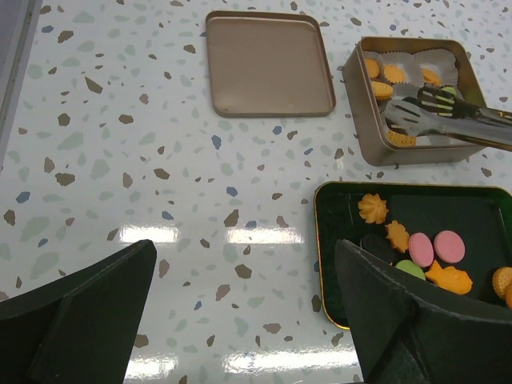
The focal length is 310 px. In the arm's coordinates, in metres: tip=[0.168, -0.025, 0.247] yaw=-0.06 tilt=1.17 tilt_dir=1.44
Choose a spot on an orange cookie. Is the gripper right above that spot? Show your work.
Orange cookie: pixel (398, 236)
Going straight down, the gripper lands at: (221, 278)
Offset right in the picture ≈ 0.226 m
Offset up in the picture ≈ 0.053 m
Picture right, in the arm's axes = (cos(yaw), sin(yaw)) = (cos(-0.06), sin(-0.06)) = (0.998, -0.060)
Picture up, in the arm's axes = (-sin(yaw), cos(yaw)) = (0.060, 0.998)
Move = offset right × picture right + offset up × picture up = 0.226 × (0.998, -0.060) + 0.053 × (0.060, 0.998) = (0.229, 0.039) m
New position = tip + move = (0.168, -0.025) + (0.229, 0.039) = (0.397, 0.014) m
Distance to move = √(0.229² + 0.039²) = 0.232 m
Lined up (within 0.02 m)? 0.232 ≥ 0.02, so no
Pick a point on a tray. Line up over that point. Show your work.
Tray: pixel (267, 59)
Going straight down, the gripper lands at: (221, 278)
Offset right in the picture ≈ 0.058 m
Offset up in the picture ≈ 0.327 m
Picture right, in the arm's axes = (cos(yaw), sin(yaw)) = (cos(-0.06), sin(-0.06)) = (0.998, -0.060)
Picture up, in the arm's axes = (-sin(yaw), cos(yaw)) = (0.060, 0.998)
Move = offset right × picture right + offset up × picture up = 0.058 × (0.998, -0.060) + 0.327 × (0.060, 0.998) = (0.078, 0.323) m
New position = tip + move = (0.168, -0.025) + (0.078, 0.323) = (0.246, 0.298) m
Distance to move = √(0.078² + 0.323²) = 0.332 m
Lined up before moving (within 0.02 m)? 0.332 ≥ 0.02, so no
